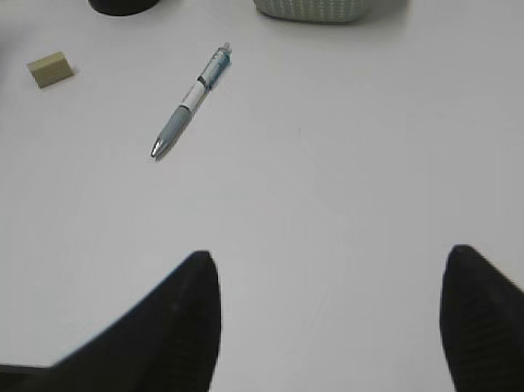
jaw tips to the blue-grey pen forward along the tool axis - 34.0 cm
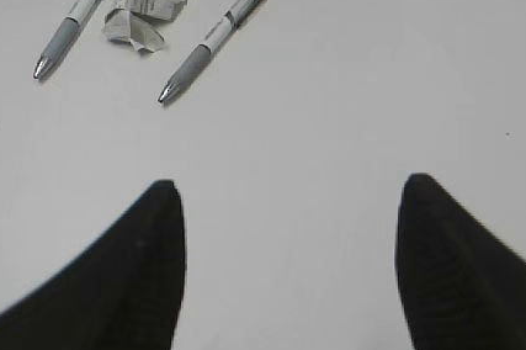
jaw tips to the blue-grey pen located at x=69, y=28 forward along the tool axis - 33.1 cm
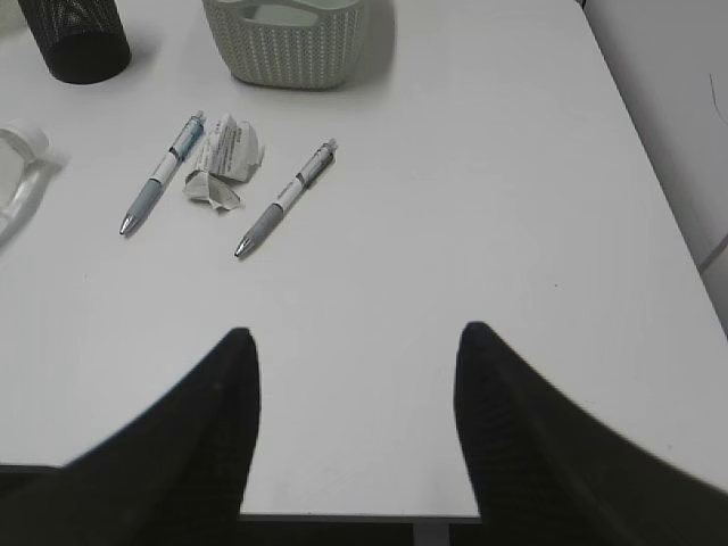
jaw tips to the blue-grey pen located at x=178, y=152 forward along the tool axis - 37.0 cm
